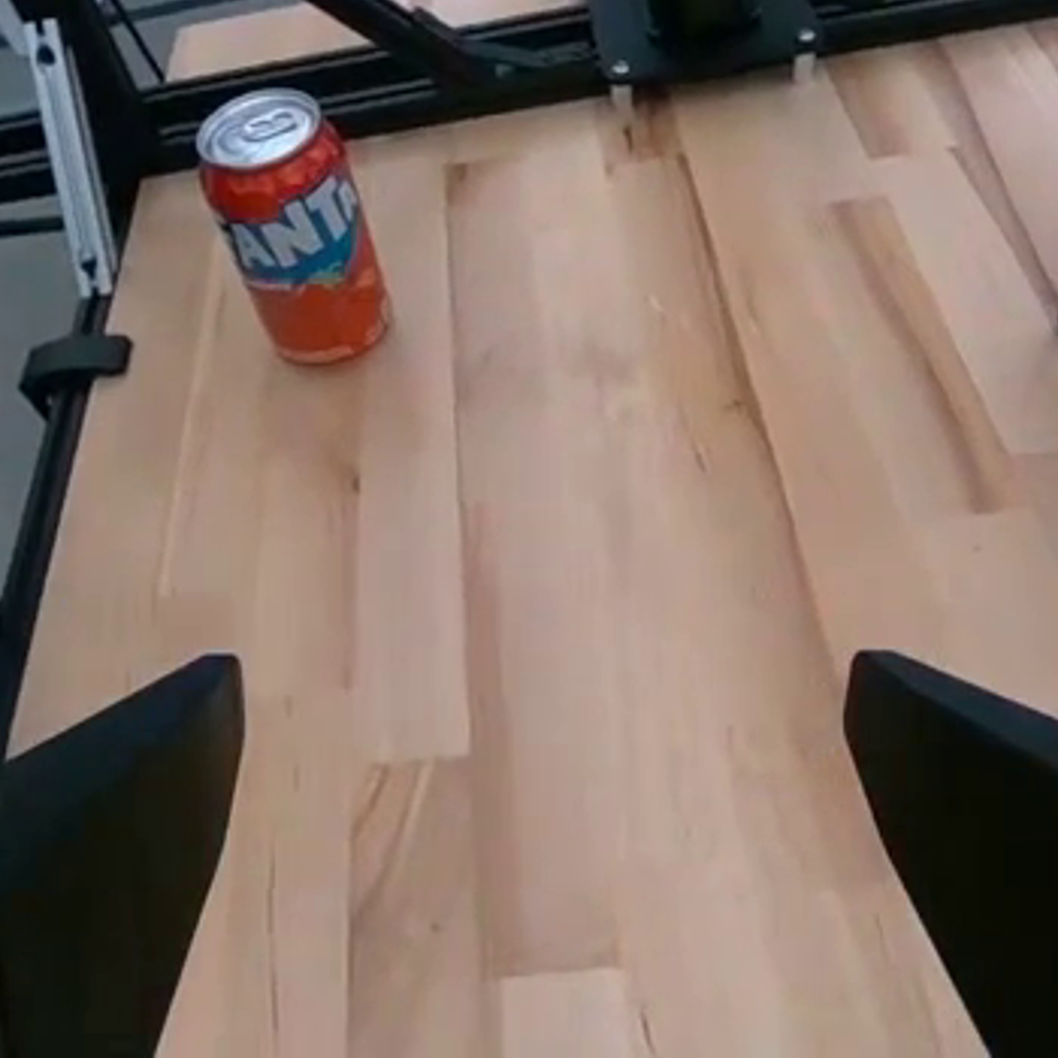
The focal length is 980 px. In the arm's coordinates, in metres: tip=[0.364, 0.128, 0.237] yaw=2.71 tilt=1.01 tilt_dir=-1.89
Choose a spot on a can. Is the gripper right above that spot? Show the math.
Can: at (279, 191)
Going straight down, the gripper lands at: (643, 1050)
Error right in the picture ≈ -0.115 m
Error up in the picture ≈ 0.307 m
Picture right, in the arm's axes = (cos(yaw), sin(yaw)) = (cos(2.71), sin(2.71)) = (-0.908, 0.418)
Picture up, in the arm's axes = (-sin(yaw), cos(yaw)) = (-0.418, -0.908)
Move = error right × picture right + error up × picture up = -0.115 × (-0.908, 0.418) + 0.307 × (-0.418, -0.908) = (-0.024, -0.327) m
Target = tip + move = (0.364, 0.128) + (-0.024, -0.327) = (0.340, -0.199) m
Distance to move = √((-0.024)² + (-0.327)²) = 0.328 m
Lined up (within 0.02 m)? 0.328 ≥ 0.02, so no
